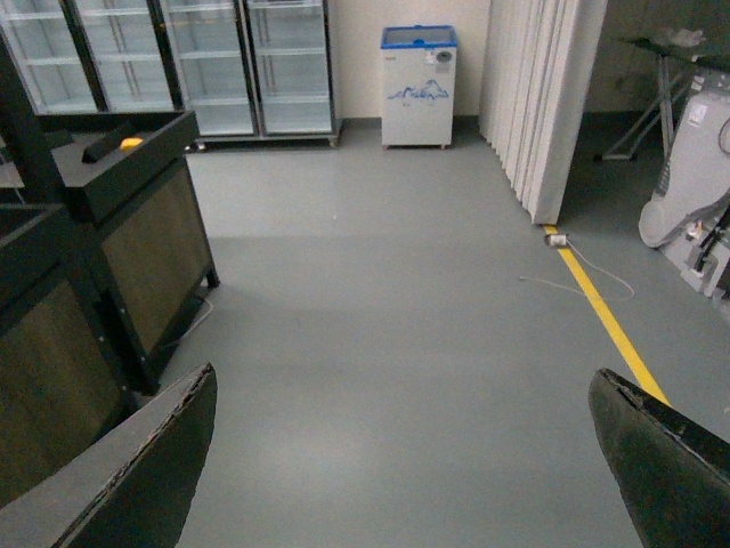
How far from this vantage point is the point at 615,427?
0.296 ft

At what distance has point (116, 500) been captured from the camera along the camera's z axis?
0.217 ft

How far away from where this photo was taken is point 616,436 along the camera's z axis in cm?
9.0

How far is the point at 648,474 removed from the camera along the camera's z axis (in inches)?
3.21

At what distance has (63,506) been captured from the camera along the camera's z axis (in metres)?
0.061

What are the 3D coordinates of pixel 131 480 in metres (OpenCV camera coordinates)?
(-0.036, 0.031, 0.069)

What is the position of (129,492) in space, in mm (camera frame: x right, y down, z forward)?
(-36, 33, 69)

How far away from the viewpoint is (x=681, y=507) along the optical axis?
0.245 feet

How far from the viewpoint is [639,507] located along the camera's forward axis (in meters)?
0.084

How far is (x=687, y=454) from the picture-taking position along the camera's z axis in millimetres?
73

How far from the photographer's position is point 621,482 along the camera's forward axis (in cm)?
8.9

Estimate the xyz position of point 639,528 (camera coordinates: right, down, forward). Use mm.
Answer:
(52, 47, 85)
